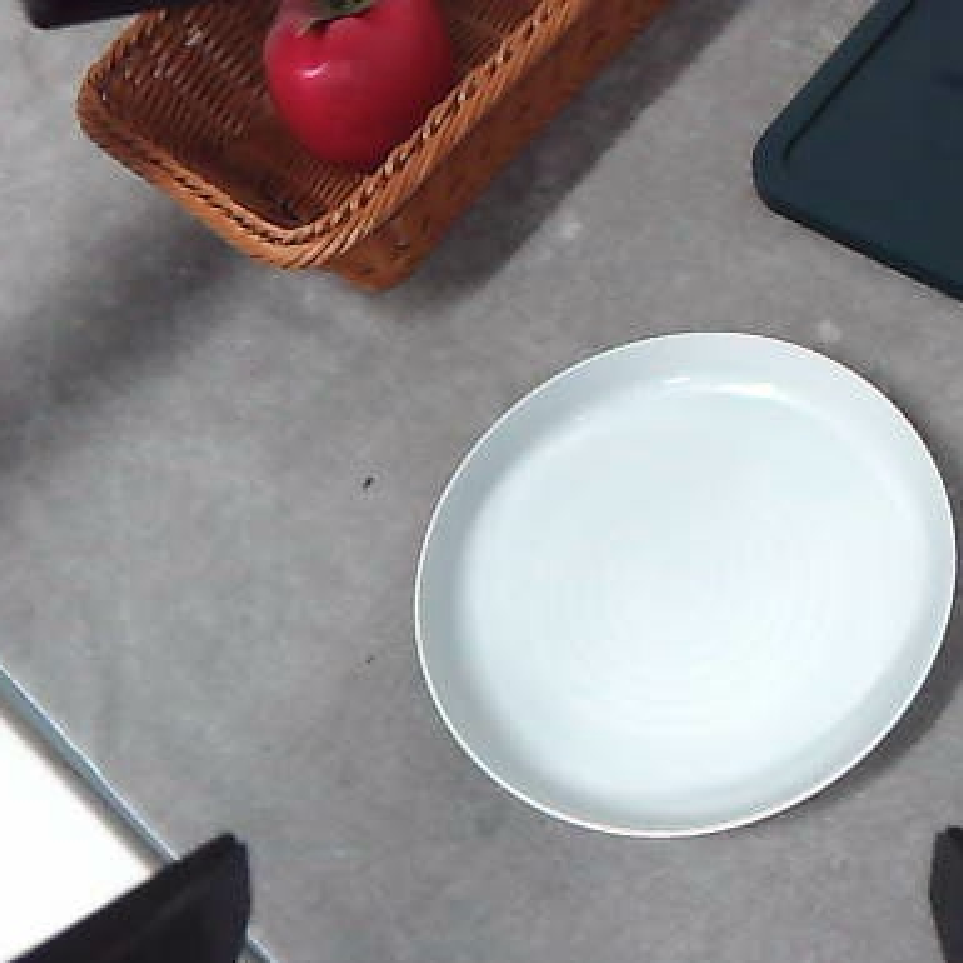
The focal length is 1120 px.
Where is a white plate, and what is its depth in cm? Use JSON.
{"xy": [684, 586], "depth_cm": 39.2}
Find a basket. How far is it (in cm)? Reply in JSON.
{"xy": [173, 98], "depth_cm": 52.8}
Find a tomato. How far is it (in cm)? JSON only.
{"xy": [356, 81], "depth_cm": 46.4}
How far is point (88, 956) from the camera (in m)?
0.094
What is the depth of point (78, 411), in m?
0.517
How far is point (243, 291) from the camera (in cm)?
51.7
